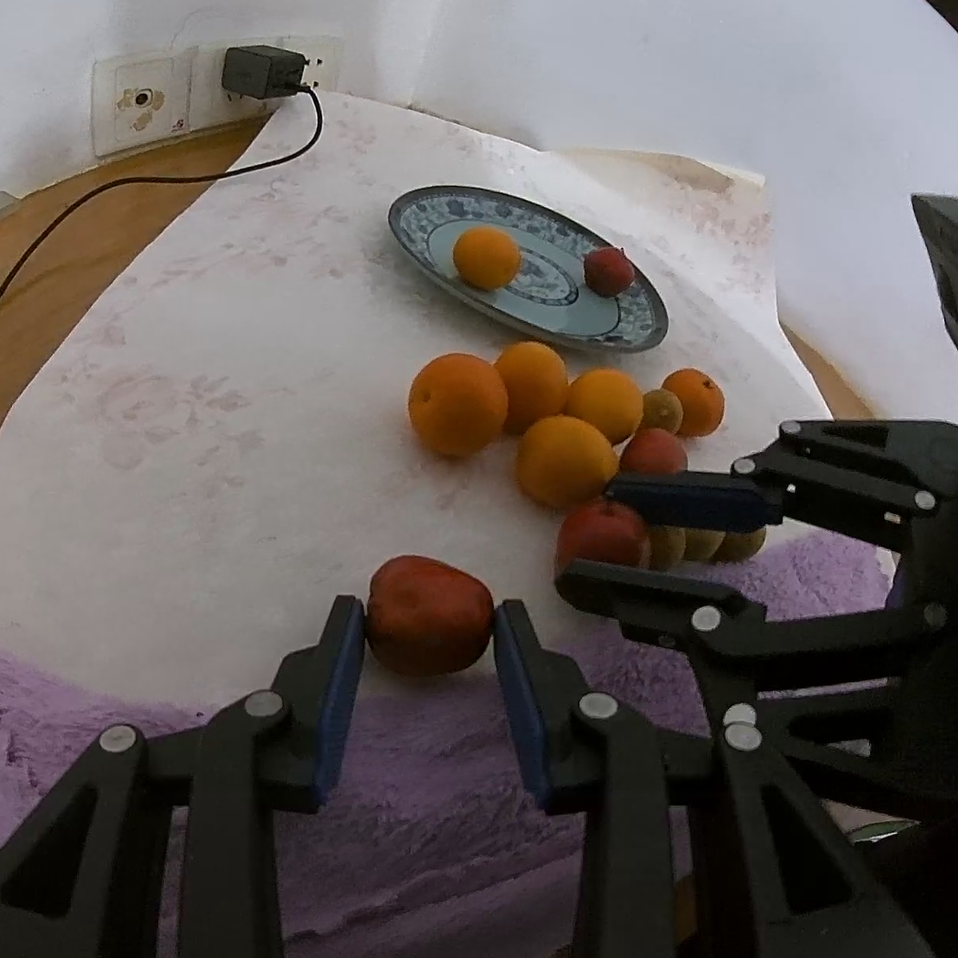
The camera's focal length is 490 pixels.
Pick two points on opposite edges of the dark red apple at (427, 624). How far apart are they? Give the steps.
Physical size ≈ 3.0 cm
Edges: (420, 678), (437, 561)
Apparent size = √((437 − 420)² + (678 − 561)²) = 118 px
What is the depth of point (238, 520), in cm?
14.2
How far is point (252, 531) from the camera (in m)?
0.14
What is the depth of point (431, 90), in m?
0.47
